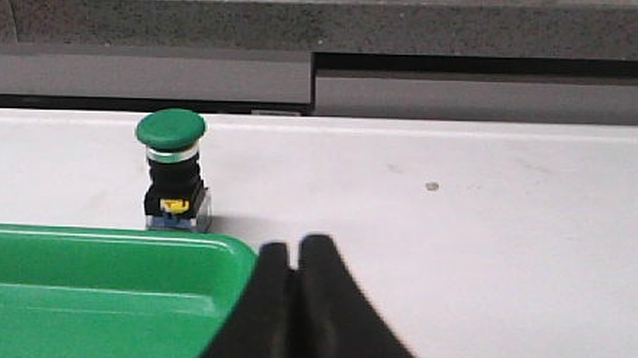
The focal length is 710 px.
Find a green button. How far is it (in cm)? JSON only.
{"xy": [171, 129], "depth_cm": 38.7}
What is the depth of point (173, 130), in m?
0.39
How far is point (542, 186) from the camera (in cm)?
47.0
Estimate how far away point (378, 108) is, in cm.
56.2
